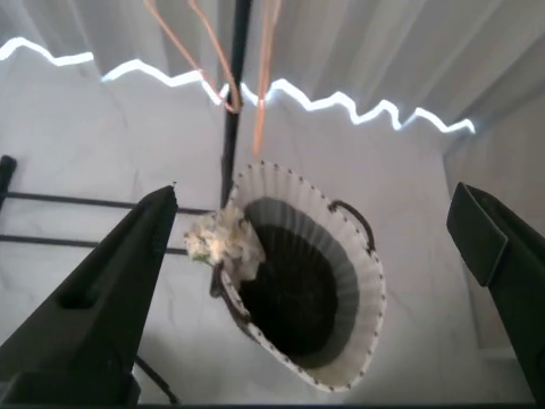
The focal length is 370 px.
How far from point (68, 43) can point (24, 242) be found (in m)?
0.694

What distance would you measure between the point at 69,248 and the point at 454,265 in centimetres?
135.0

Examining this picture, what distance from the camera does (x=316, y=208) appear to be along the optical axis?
92.0 centimetres

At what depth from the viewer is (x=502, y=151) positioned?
127.8 centimetres

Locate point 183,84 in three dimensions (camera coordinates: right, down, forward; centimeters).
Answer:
(-34.4, -46.6, 143.6)

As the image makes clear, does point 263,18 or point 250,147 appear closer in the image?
point 263,18

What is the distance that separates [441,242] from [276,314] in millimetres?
708

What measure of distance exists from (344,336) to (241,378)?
0.383 meters

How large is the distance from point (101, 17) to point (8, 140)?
51.9 cm

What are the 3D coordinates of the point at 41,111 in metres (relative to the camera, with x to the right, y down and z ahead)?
(-0.813, -0.327, 1.311)

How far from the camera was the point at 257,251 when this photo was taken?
92.9 centimetres

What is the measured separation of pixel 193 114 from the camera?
1408 millimetres

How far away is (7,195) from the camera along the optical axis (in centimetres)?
118.3

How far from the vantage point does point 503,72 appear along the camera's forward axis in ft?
3.986

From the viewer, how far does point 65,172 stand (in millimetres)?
1253

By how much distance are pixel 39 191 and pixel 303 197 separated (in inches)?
34.94

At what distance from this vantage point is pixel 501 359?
1.248 m

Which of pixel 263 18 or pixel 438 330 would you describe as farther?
pixel 438 330

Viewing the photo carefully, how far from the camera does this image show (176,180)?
130.5 cm

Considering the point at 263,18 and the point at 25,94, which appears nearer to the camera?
the point at 263,18

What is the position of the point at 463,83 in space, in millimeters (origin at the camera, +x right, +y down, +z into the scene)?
(701, -443, 1306)
